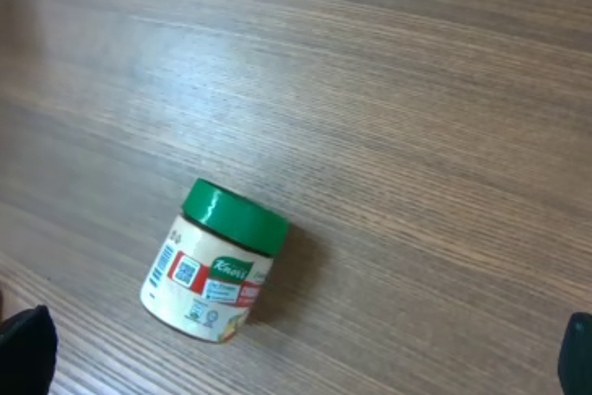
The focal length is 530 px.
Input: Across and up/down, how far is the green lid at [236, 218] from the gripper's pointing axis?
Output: left by 4.1 centimeters, then down by 9.1 centimeters
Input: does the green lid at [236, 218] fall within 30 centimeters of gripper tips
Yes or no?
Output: yes
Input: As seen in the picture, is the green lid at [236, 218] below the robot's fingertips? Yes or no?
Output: no
